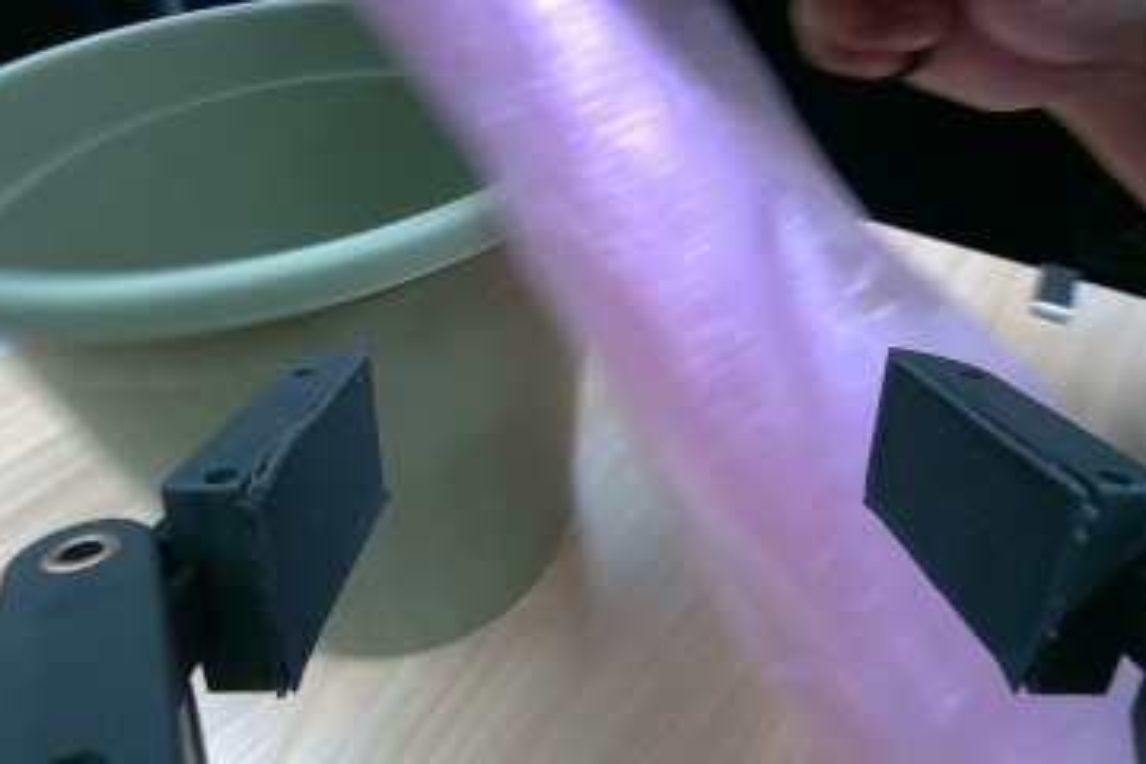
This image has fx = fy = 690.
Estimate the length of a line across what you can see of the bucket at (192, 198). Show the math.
Real size ~ 25.7 cm
Edge pixels: (7, 64), (567, 510)
Apparent size = sqrt((567 - 7)**2 + (510 - 64)**2) = 716 px
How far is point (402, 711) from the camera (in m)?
0.263
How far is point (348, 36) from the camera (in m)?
0.289
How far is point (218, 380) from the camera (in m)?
0.155
